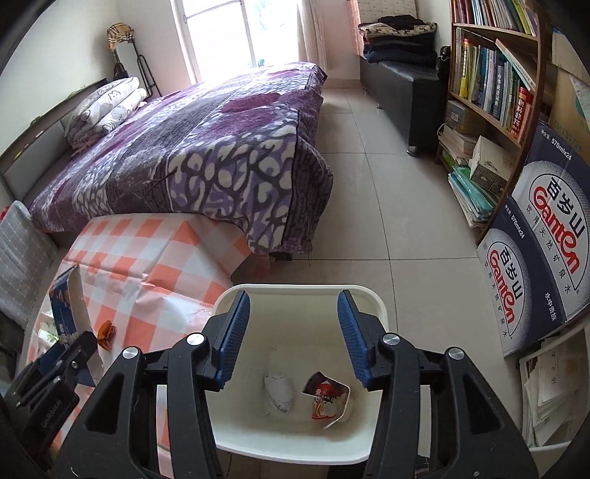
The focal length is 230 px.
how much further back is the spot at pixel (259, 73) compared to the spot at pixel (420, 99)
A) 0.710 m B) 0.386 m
B
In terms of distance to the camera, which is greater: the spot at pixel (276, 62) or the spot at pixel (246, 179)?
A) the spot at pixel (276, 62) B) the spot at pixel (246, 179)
A
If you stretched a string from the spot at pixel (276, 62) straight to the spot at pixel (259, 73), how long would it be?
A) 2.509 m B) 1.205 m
B
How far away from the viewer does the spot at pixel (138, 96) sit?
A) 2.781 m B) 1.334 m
B
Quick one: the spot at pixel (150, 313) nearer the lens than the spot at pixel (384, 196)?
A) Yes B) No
A
